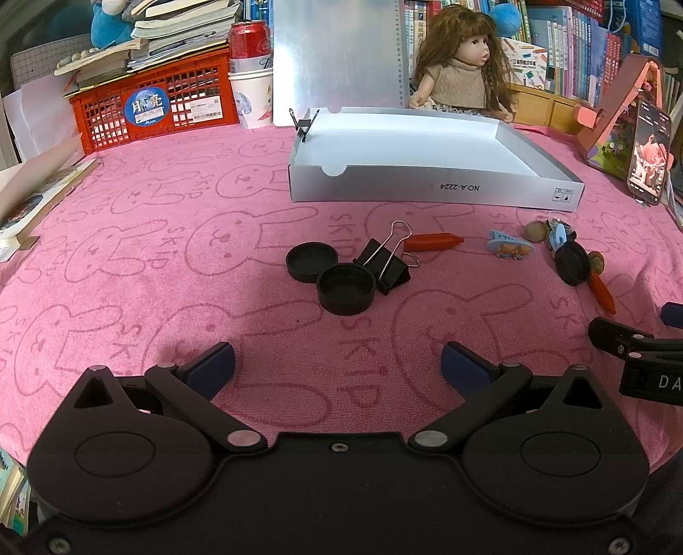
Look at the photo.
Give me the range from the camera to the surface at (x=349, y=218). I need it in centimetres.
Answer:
25.2 cm, roughly.
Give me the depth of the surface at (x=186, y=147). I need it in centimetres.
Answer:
41.7 cm.
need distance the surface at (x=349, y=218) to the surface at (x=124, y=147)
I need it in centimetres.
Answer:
roughly 50.7 cm
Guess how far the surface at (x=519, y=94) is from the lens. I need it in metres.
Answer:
Roughly 0.496 m.
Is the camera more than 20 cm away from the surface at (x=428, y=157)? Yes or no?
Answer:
yes
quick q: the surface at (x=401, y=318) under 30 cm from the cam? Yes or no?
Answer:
yes
